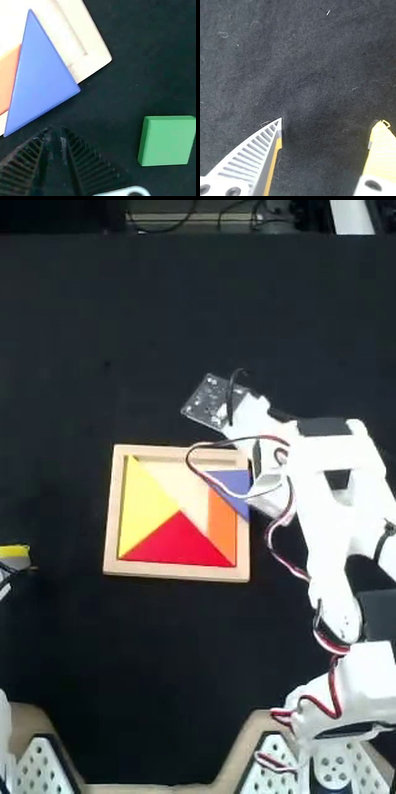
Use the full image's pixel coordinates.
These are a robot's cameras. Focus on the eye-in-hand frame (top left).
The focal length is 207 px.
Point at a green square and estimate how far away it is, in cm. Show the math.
Pixel: (167, 141)
Edge pixels: (140, 141), (193, 141)
Size in the image = 193 - 140 = 53 px
True size ~ 3.7 cm
Depth = focal length * true size / size in the image = 207 * 3.7 / 53 = 14.5 cm
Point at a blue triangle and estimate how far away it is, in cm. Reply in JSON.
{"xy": [39, 75], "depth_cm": 11.6}
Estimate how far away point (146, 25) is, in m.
0.124
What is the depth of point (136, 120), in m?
0.144
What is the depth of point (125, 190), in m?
0.079
